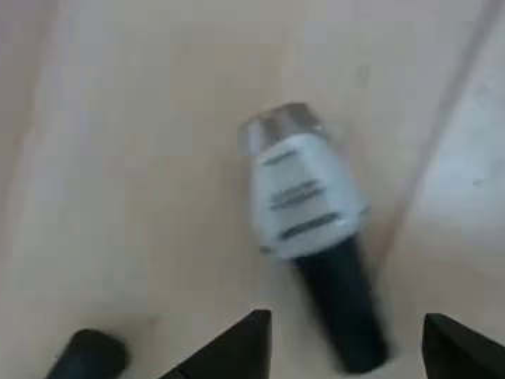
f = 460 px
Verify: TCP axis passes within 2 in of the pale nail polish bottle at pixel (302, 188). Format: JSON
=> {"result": true}
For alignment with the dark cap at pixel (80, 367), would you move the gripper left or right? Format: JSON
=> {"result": "left"}
